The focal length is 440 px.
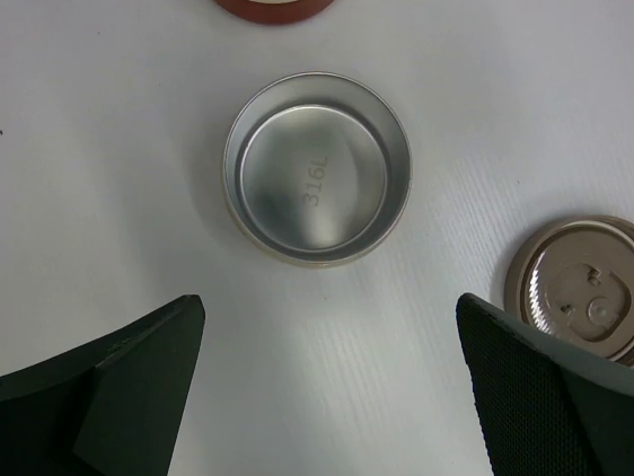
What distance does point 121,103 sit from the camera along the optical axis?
29.4 cm

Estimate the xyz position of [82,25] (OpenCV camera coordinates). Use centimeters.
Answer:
(-15.4, -14.0, 29.2)

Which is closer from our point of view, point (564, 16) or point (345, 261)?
point (345, 261)

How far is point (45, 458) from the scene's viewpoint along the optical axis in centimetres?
6.9

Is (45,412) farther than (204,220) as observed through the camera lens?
No

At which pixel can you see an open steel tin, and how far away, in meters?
(317, 169), 0.298 meters

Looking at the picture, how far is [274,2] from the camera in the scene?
26.4 centimetres

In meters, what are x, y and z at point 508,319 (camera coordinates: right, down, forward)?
(0.050, 0.021, 0.114)

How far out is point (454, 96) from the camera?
0.31 metres

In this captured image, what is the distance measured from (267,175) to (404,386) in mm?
175

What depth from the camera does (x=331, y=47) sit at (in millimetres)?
304

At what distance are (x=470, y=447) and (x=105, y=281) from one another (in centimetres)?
28.2

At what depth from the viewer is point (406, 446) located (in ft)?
1.01

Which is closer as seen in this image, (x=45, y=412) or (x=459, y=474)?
(x=45, y=412)

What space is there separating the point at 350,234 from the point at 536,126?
0.16 m

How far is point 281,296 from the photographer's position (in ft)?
0.99

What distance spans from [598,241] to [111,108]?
349 millimetres

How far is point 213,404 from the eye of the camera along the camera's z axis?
29.9cm
